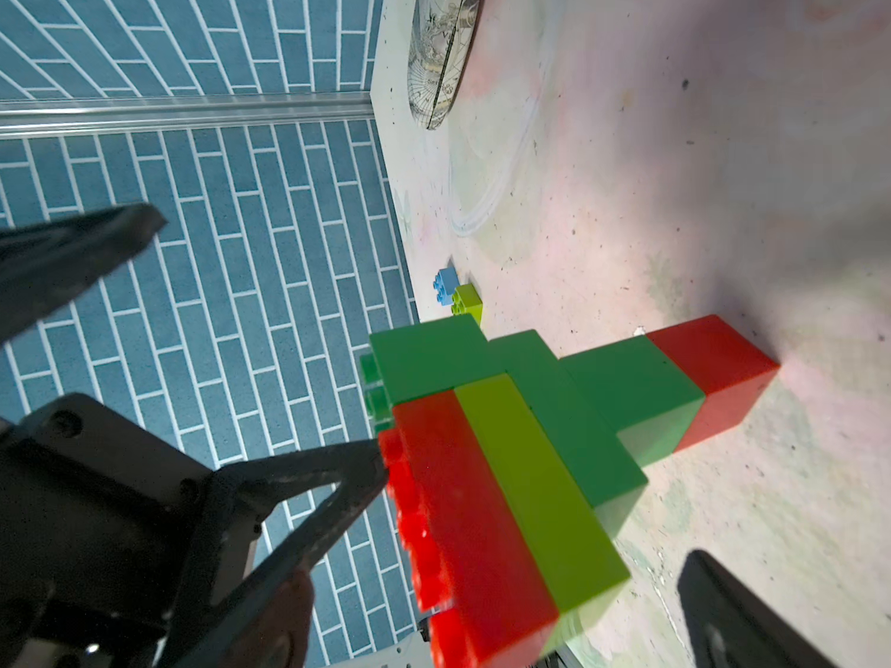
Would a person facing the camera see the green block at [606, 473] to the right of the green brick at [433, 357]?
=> no
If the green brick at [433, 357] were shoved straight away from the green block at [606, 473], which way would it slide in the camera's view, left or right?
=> left
